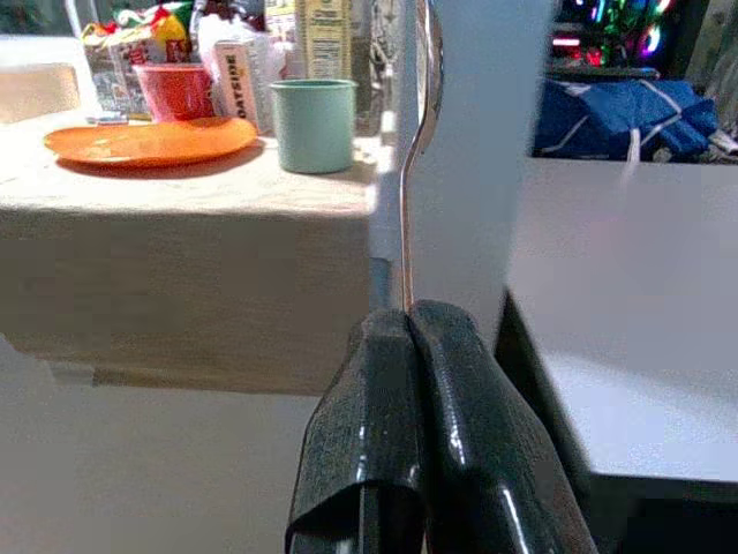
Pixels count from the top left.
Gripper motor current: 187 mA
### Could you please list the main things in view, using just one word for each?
Gripper, spoon, plate, cups, carton, table

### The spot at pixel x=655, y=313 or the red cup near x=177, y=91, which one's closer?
That would be the spot at pixel x=655, y=313.

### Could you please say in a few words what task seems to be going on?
Moving a held utensil

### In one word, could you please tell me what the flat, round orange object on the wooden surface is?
Plate

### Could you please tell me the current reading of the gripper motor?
The gripper motor current is 187 mA.

